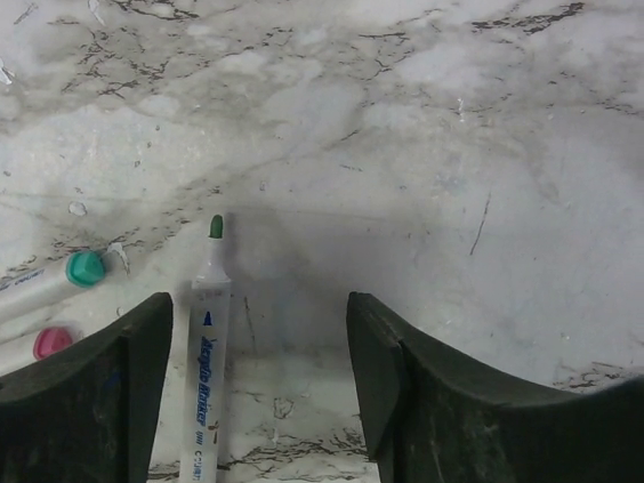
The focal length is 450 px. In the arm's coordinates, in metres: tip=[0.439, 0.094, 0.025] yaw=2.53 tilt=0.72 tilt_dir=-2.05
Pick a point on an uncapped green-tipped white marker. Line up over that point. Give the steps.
Uncapped green-tipped white marker: pixel (203, 370)
Where the gripper would land: (263, 295)
Offset right in the image ≈ -0.019 m
Offset up in the image ≈ -0.025 m
Image right, in the arm's axes = (cos(yaw), sin(yaw)) = (cos(2.53), sin(2.53)) = (-0.819, 0.574)
Image up, in the arm's axes = (-sin(yaw), cos(yaw)) = (-0.574, -0.819)
Move = offset right * image right + offset up * image up = -0.019 * (-0.819, 0.574) + (-0.025) * (-0.574, -0.819) = (0.030, 0.010) m
Goal = tip + move = (0.439, 0.094) + (0.030, 0.010) = (0.469, 0.104) m
Length of the move = sqrt(0.030^2 + 0.010^2) = 0.032 m
Lined up before moving (within 0.02 m)? 0.032 >= 0.02, so no
